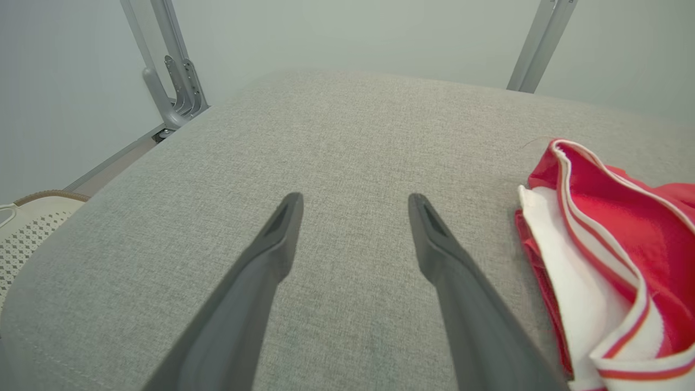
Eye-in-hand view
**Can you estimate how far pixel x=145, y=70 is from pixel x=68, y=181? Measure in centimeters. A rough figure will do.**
35 cm

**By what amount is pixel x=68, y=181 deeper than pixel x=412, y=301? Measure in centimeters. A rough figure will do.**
44 cm

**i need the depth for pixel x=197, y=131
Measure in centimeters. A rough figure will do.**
31 cm

